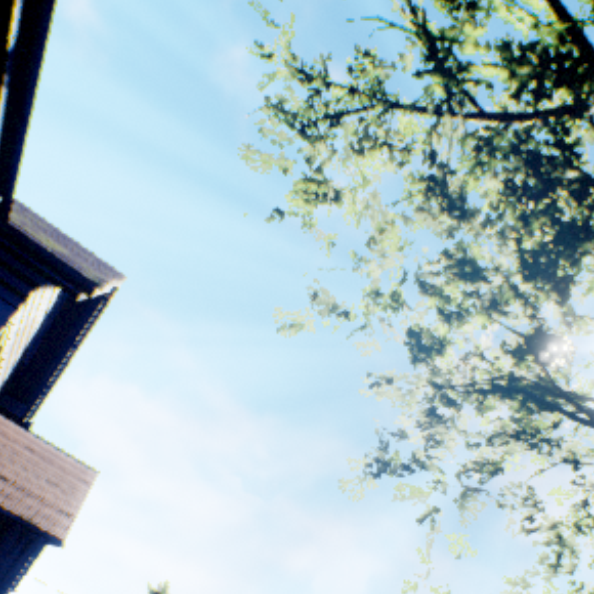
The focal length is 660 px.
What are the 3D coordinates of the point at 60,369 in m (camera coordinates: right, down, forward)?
(-4.44, 1.50, 12.51)

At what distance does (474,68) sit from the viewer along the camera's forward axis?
11247mm

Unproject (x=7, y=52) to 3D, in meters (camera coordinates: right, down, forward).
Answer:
(-2.73, -2.18, 7.00)

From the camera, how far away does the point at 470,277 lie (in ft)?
45.3

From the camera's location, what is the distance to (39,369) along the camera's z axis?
12501 mm

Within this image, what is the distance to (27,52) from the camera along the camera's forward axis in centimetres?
689

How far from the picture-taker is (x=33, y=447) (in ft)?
79.9

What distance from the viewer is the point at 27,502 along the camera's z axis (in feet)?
65.7

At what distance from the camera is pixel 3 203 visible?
8.61 meters

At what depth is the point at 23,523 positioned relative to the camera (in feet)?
61.5

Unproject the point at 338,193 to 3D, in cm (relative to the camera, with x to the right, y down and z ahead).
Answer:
(99, -213, 1580)

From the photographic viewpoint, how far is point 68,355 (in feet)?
40.4
